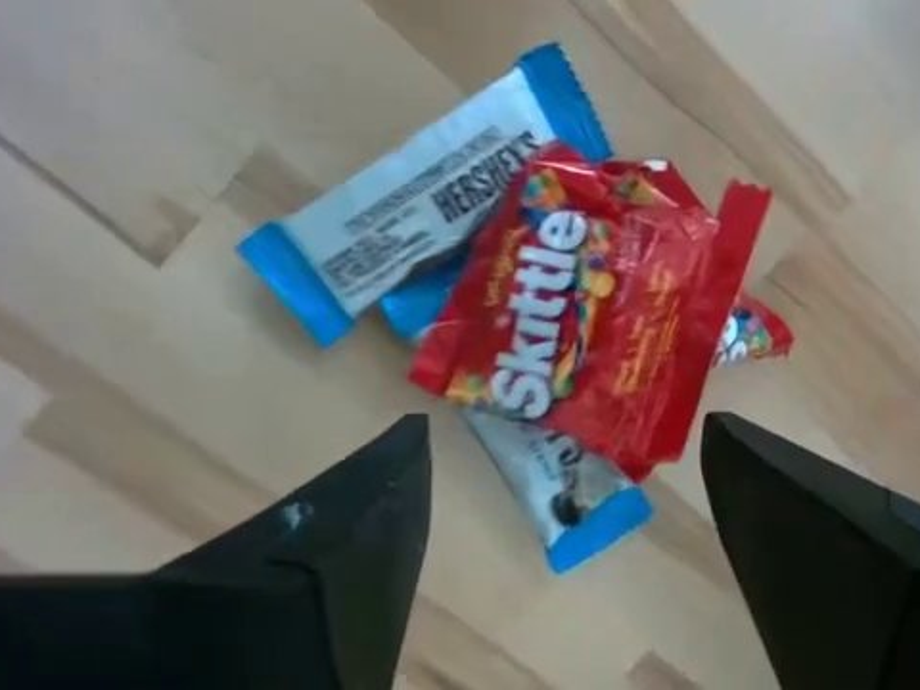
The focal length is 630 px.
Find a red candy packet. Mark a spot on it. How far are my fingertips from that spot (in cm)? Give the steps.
Where the fingertips would meet: pixel (587, 447), depth ≈ 10.9 cm
Red candy packet: pixel (570, 344), depth ≈ 14.8 cm
Forward = object depth − fingertip depth = 14.8 − 10.9 = 3.9 cm
Right of the fingertips ≈ 0.0 cm
Down from the fingertips ≈ -1.8 cm
Straight-line distance = √(forward² + right² + down²) = √(3.9² + 0.0² + (-1.8)²) = 4.3 cm
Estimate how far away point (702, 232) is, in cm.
15.2
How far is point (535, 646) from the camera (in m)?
0.193
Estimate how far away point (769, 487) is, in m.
0.086
